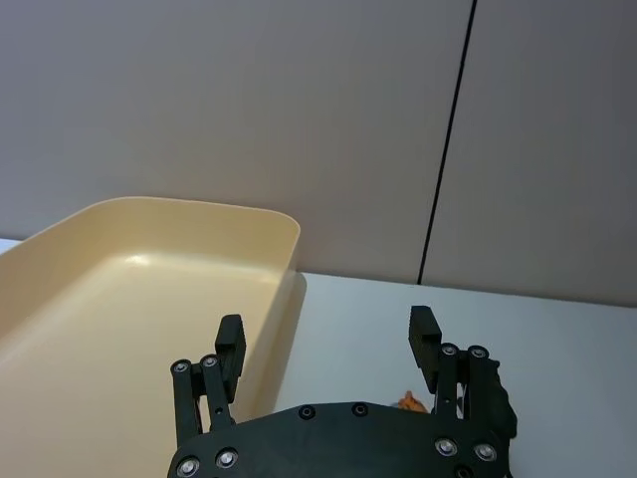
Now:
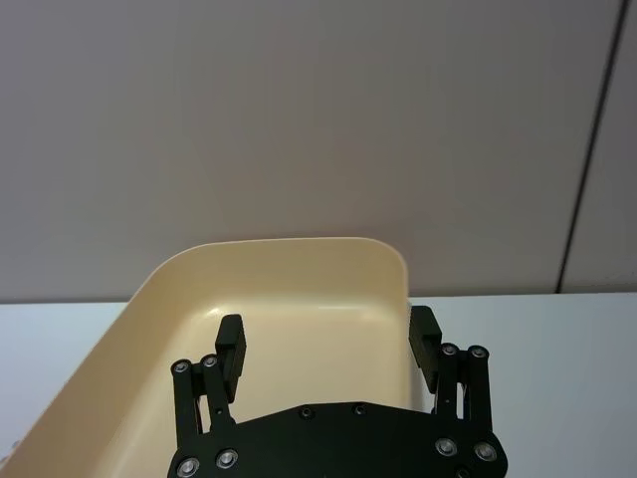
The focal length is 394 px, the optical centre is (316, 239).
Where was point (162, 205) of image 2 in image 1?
[109, 154]
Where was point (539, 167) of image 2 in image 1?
[406, 174]
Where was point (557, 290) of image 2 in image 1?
[419, 282]
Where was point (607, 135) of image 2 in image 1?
[450, 158]
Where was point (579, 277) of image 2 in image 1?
[433, 273]
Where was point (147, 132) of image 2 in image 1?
[113, 87]
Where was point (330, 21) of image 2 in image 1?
[271, 34]
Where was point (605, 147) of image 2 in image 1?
[449, 167]
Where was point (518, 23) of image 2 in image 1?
[394, 65]
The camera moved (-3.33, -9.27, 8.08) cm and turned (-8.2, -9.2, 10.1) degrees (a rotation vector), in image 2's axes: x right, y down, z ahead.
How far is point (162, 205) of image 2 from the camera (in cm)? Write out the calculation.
Match in image 1: (109, 154)
Lens distortion: small
Corrected for the turn = (109, 154) rotated by (8.2, 9.2, -10.1) degrees = (163, 133)
Disparity in y = 133 - 205 = -72 px
Pixels from centre = 133 - 239 = -106 px
Depth = (focal length * move down - pixels from centre * move ahead) / disparity = (394 * (-9.27) - (-106) * 8.08) / (-72) = (-3652.38 - (-856.48)) / (-72) = -2795.9 / (-72) = 38.8 cm
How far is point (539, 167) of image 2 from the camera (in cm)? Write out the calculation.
Match in image 1: (406, 174)
Lens distortion: small
Corrected for the turn = (406, 174) rotated by (8.2, 9.2, -10.1) degrees = (461, 87)
Disparity in y = 87 - 167 = -80 px
Pixels from centre = 87 - 239 = -152 px
Depth = (focal length * move down - pixels from centre * move ahead) / disparity = (394 * (-9.27) - (-152) * 8.08) / (-80) = (-3652.38 - (-1228.16)) / (-80) = -2424.22 / (-80) = 30.3 cm
